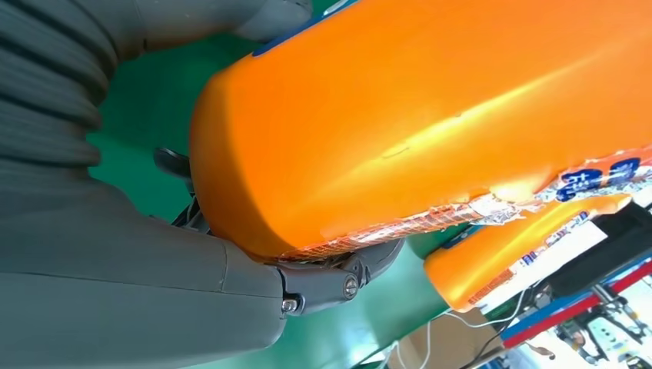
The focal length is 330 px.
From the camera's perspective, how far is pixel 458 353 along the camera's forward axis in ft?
2.385

